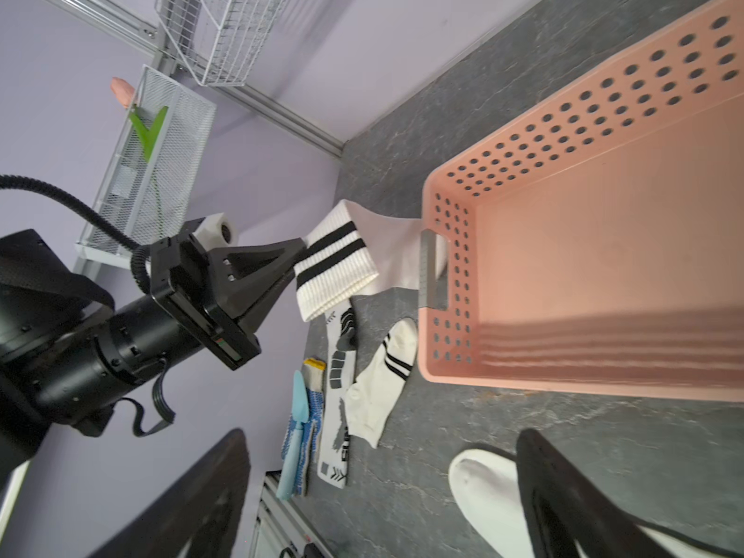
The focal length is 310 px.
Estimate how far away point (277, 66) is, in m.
0.619
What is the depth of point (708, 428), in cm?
20.3
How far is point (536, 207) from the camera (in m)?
0.331
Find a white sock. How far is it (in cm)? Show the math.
Pixel: (373, 395)
Edge pixels: (354, 435), (408, 318)
Apparent span = √((408 - 354)² + (435 - 318)²) = 129 px
True span ≈ 18.0 cm
Distance from the camera = focal length · true span / apparent span = 310 · 18.0 / 129 = 43.3 cm
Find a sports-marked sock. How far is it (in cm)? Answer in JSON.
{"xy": [338, 317], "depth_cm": 56.8}
